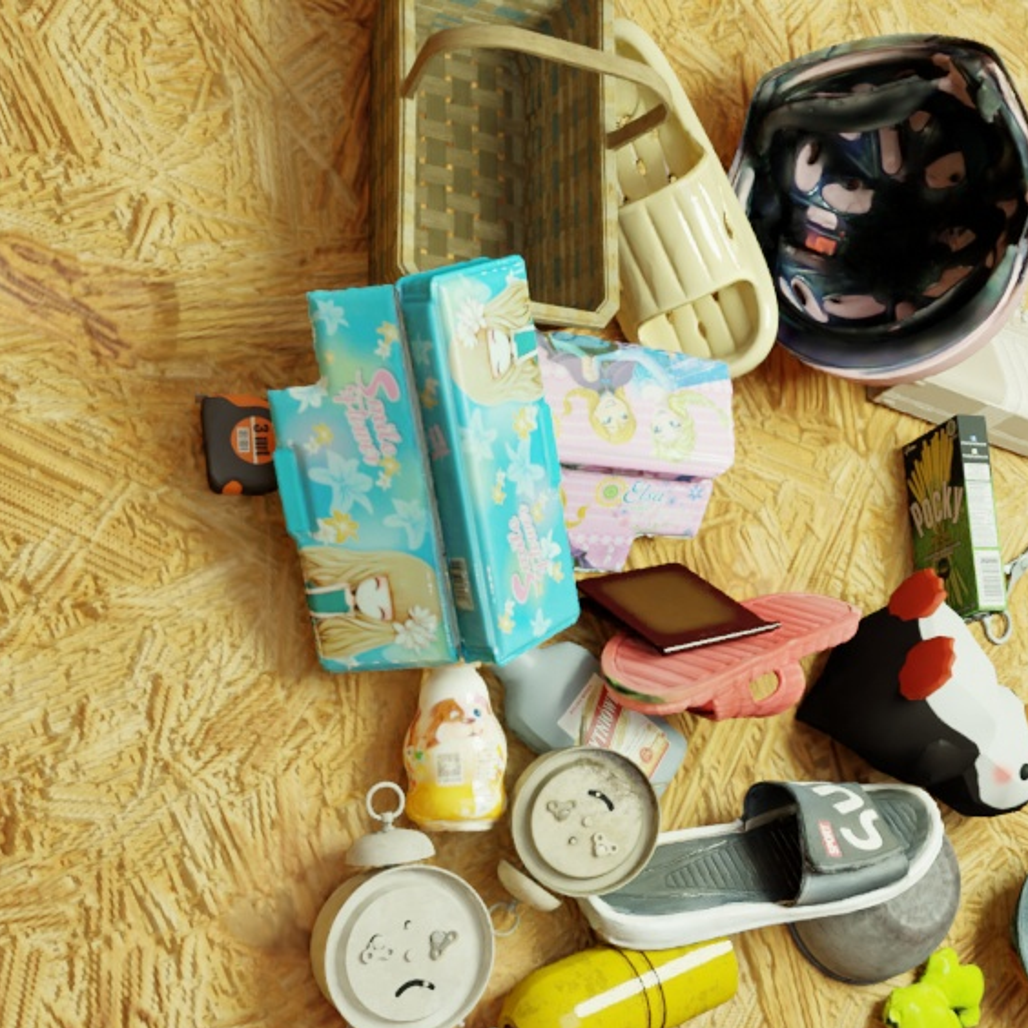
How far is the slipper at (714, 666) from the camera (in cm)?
112.3
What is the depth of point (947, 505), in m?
1.246
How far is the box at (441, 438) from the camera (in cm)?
96.6
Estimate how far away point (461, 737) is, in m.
0.997
